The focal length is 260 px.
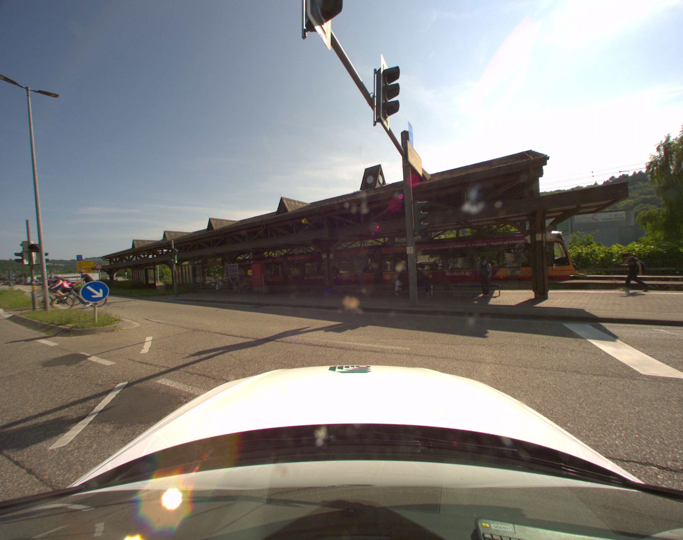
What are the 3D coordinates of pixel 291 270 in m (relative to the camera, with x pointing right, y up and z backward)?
(-5.97, -0.27, -27.59)

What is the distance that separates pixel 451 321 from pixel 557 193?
5.37m

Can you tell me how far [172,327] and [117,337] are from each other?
49.2 inches

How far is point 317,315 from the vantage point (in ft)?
28.5

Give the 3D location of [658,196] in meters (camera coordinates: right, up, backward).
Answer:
(28.01, 6.36, -22.90)

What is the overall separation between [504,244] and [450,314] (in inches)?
478

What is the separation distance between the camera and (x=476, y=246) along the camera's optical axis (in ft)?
58.7

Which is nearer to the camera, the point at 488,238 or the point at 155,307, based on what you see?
the point at 155,307

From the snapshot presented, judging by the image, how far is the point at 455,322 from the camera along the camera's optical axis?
22.6 feet

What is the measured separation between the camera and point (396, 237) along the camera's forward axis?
41.1 ft

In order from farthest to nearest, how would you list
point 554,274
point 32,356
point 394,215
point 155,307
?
1. point 394,215
2. point 554,274
3. point 155,307
4. point 32,356

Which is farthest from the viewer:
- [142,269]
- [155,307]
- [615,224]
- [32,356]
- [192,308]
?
[615,224]

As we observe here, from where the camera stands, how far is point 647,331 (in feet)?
17.5

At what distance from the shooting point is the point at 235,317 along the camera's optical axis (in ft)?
29.4

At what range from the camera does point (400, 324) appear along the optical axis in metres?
6.80

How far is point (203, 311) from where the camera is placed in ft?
34.9

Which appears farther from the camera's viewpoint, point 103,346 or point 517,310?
point 517,310

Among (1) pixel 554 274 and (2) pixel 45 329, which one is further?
(1) pixel 554 274

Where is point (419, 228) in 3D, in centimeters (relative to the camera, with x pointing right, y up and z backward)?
(251, 135, -871)

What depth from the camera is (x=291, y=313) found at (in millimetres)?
9196

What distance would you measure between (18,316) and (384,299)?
1610cm

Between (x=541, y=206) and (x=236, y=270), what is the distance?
1642 centimetres

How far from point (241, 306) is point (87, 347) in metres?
6.17
